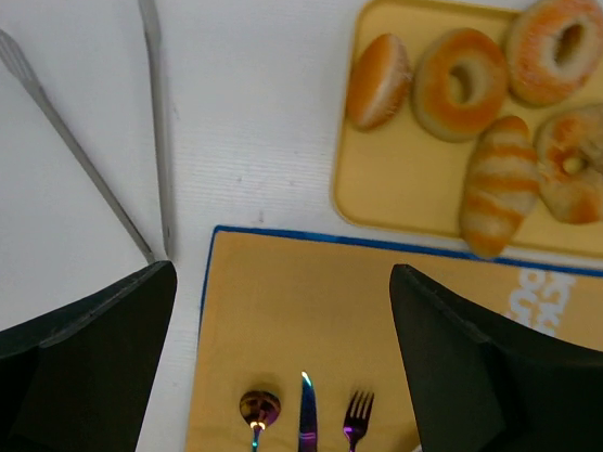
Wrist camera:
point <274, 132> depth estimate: 40.7 centimeters
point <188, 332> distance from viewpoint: 41.6 centimeters
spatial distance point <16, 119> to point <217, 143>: 20.0 centimeters
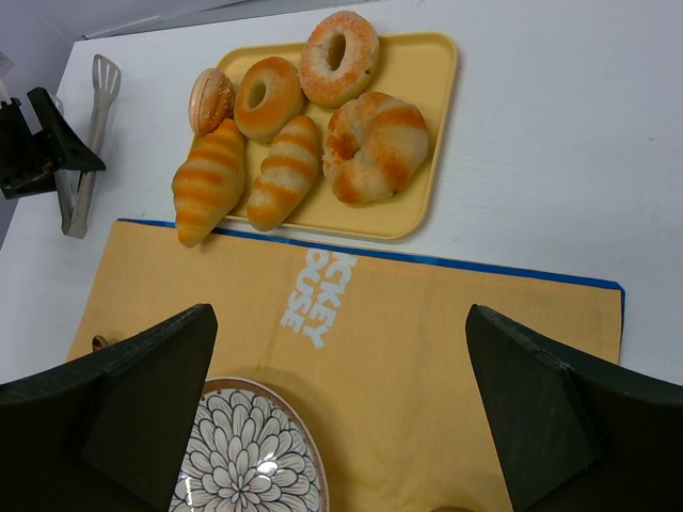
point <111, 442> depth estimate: 8.3 centimeters
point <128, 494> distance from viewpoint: 9.0 centimeters
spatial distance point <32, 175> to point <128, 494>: 55.0 centimeters
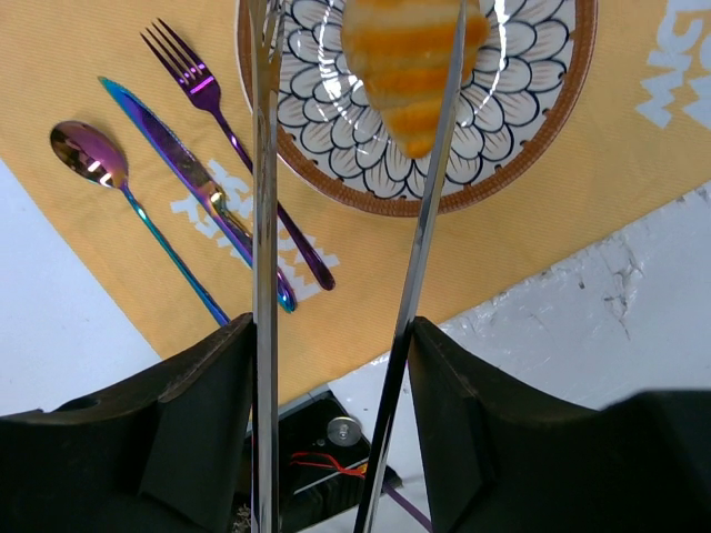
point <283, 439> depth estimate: 38.9 centimeters
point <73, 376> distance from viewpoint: 39.0 centimeters
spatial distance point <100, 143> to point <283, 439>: 28.0 centimeters
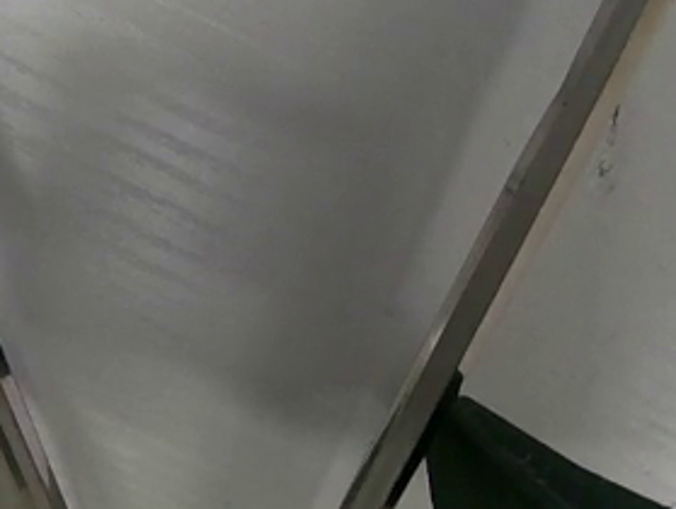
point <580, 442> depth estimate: 15.3 centimeters
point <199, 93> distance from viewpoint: 13.1 centimeters
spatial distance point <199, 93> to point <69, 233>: 3.1 centimeters
